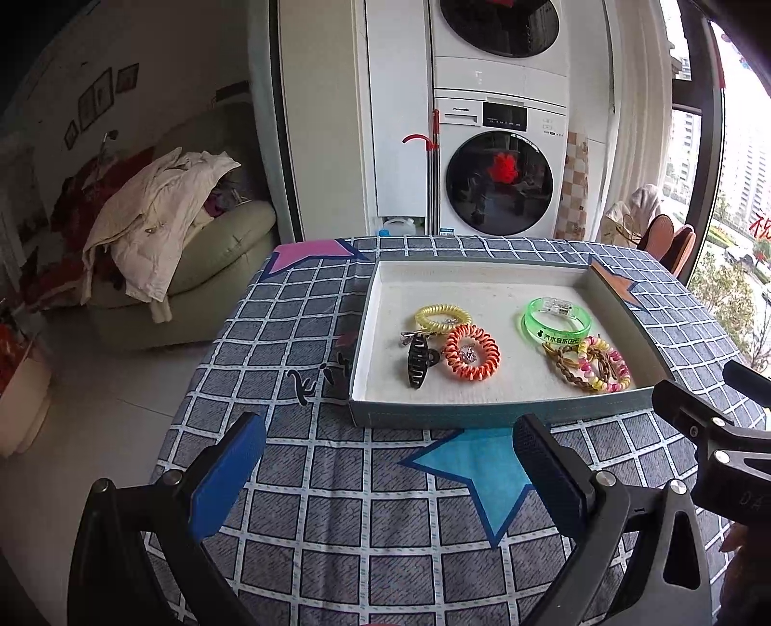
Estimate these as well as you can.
Q: quick one: in the image, would the orange coil go down or up to get to the washing machine at pixel (x=501, y=149)?
A: Up
Q: If the washing machine at pixel (x=501, y=149) were slid to the shallow white tray at pixel (x=496, y=290), which way would it move in the image, down or up?
A: Down
Q: What is the depth of the small dark clip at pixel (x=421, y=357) relative to the shallow white tray at pixel (x=496, y=290), as seen from the camera: closer or farther?
A: Closer
Q: Along the camera's depth axis, is the shallow white tray at pixel (x=496, y=290) farther or closer than the washing machine at pixel (x=501, y=149)?
A: Closer
Q: Can you confirm whether the orange coil is narrower than 100 millimeters?
A: Yep
Q: can you tell me if the small dark clip is down or up from the washing machine at pixel (x=501, y=149) in the picture?
A: Down
